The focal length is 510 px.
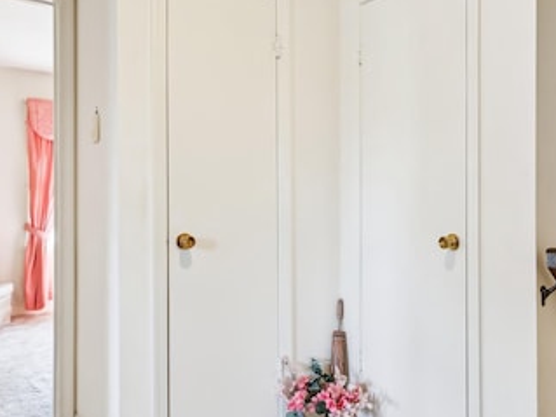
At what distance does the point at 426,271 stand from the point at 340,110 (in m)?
0.95

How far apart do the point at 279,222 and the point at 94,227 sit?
32.7 inches

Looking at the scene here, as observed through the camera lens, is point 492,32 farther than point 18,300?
No

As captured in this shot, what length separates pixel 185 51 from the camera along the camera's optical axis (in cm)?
220

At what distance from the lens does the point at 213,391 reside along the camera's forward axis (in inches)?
88.2

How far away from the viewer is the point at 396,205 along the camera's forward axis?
2312mm

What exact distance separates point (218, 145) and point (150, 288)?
671 mm

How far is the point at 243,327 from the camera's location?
232cm

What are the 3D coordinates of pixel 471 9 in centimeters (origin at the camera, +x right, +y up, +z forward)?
(77, 79, 194)

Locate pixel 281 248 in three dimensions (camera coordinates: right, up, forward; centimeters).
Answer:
(3, -19, 242)

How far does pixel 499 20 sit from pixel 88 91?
1844 mm

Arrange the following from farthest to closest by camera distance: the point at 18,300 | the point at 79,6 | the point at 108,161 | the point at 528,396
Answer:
the point at 18,300
the point at 79,6
the point at 108,161
the point at 528,396

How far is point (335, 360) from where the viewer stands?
2475 mm

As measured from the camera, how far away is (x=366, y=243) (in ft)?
8.12

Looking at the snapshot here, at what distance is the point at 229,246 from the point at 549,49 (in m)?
1.53

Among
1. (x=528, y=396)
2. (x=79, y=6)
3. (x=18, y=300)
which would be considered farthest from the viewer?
(x=18, y=300)

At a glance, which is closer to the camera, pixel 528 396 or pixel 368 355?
pixel 528 396

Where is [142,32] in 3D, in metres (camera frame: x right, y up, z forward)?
(-0.53, 0.70, 2.09)

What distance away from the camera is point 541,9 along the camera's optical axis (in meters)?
1.75

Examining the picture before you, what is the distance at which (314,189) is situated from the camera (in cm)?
253

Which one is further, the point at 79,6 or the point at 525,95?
the point at 79,6

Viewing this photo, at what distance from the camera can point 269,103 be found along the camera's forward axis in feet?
7.85

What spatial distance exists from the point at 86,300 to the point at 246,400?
2.98 feet
